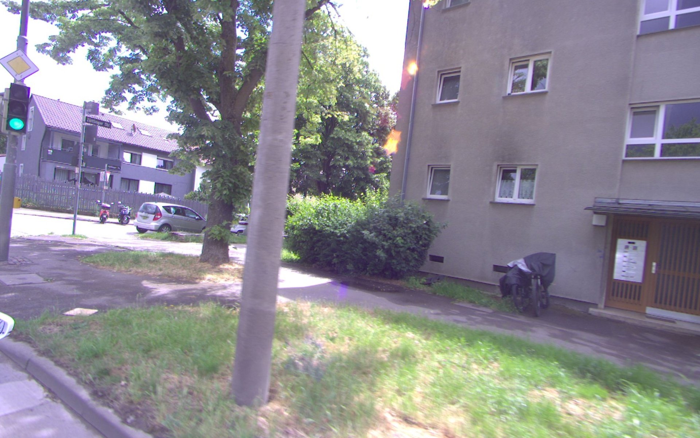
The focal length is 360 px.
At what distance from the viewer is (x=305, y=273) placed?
30.6 ft

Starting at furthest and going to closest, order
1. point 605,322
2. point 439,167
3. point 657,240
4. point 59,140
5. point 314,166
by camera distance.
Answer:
point 59,140, point 314,166, point 439,167, point 657,240, point 605,322

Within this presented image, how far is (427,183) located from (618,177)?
4.66 meters

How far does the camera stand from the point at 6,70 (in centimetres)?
641

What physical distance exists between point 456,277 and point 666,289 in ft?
15.0

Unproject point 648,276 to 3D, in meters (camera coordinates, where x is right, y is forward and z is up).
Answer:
(6.74, 8.17, -1.03)

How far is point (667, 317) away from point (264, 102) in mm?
9705

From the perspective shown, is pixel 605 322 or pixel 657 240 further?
pixel 657 240

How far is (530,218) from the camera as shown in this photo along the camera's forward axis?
30.1ft

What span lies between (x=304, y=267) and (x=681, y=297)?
905 centimetres

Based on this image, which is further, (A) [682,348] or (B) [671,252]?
(B) [671,252]

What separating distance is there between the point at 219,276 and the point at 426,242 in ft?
16.2

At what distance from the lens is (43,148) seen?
30.0 metres

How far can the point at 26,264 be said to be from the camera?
21.6 ft

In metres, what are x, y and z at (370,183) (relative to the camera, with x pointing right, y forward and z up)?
(1.15, 22.39, 2.68)

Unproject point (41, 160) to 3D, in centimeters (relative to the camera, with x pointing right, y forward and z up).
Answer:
(-2584, 3001, 549)

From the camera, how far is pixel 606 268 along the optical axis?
8.23 metres

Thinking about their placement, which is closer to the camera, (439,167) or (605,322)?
(605,322)

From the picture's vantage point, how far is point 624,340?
238 inches

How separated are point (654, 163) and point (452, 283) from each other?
506 cm

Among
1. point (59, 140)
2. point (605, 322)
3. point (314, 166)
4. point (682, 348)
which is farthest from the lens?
point (59, 140)

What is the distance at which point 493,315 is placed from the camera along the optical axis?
22.5 ft

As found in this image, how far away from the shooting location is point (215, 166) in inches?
289
